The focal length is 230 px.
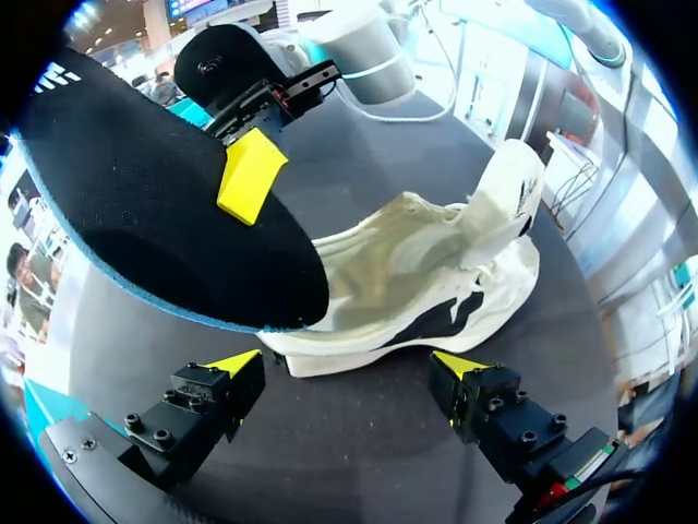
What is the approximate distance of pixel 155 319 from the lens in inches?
8.62

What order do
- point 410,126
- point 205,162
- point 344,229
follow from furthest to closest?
1. point 410,126
2. point 344,229
3. point 205,162

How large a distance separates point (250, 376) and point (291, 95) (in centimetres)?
16.5

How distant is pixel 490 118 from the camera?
2050 mm

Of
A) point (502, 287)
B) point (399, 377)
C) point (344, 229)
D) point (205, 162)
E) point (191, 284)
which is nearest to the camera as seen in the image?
point (191, 284)

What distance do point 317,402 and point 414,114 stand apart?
2.098ft

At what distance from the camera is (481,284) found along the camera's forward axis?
0.501 feet

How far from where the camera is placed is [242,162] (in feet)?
0.28

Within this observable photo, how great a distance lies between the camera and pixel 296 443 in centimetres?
15.6

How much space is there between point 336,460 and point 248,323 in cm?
17.0

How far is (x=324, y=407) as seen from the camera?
175 mm

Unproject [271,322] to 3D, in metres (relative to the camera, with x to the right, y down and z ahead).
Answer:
(-0.027, 0.020, 0.079)

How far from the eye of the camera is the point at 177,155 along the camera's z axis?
0.06 metres

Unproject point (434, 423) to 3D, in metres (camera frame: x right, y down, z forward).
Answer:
(0.078, 0.138, 0.161)

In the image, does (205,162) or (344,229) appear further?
(344,229)

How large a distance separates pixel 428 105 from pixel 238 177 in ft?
2.31

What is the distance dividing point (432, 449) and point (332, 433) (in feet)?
0.30

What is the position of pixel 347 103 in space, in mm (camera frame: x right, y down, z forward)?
(0, -469, 540)

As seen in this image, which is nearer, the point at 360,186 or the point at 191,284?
the point at 191,284

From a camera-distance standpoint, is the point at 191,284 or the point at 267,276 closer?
the point at 191,284

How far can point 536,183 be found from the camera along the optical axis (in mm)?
76

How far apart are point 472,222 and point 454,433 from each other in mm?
183

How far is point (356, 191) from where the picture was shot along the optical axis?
1.036 feet
